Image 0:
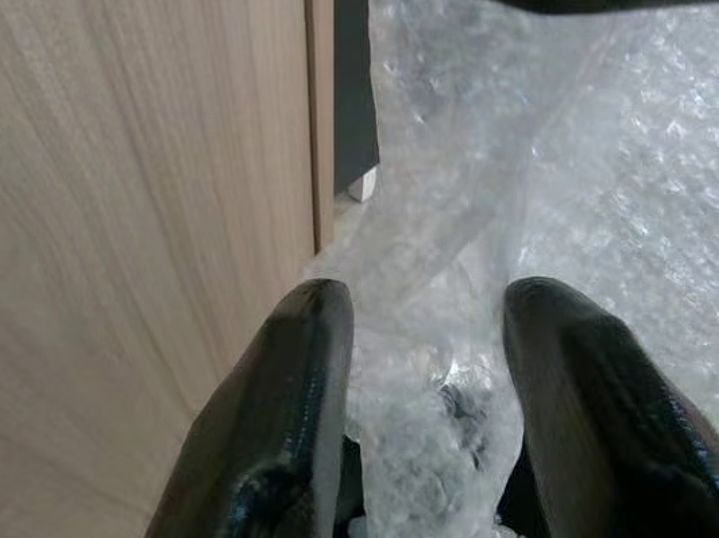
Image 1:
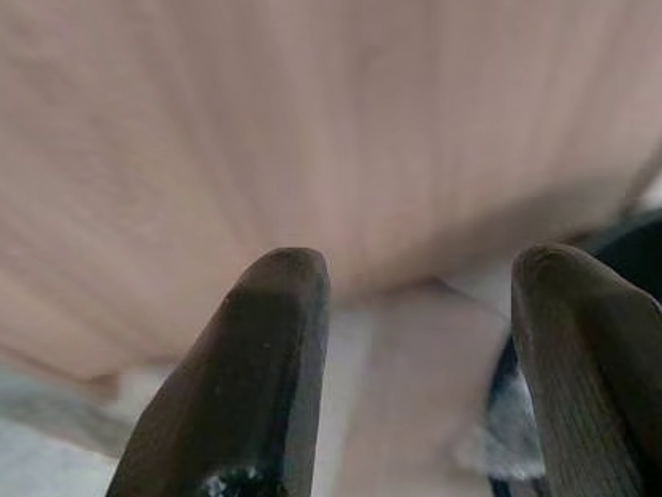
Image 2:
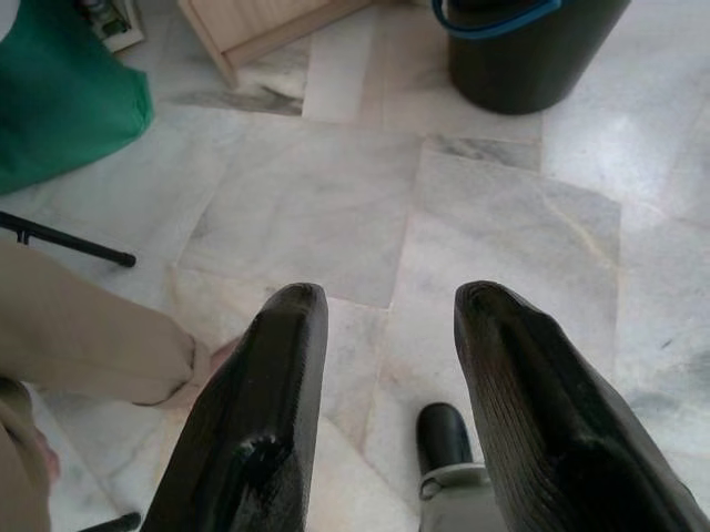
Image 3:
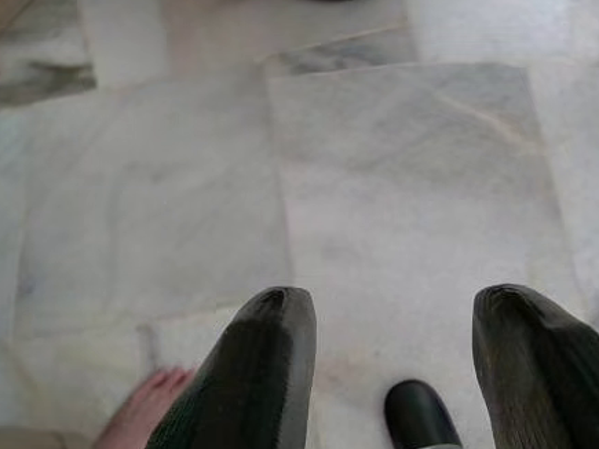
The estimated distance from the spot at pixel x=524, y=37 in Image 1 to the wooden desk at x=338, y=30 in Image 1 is 0.10 m.
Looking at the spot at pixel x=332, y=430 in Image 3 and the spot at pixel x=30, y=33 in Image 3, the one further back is the spot at pixel x=30, y=33 in Image 3.
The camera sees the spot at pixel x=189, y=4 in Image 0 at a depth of 0.23 m.
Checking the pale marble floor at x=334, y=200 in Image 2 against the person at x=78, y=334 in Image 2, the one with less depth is the person.
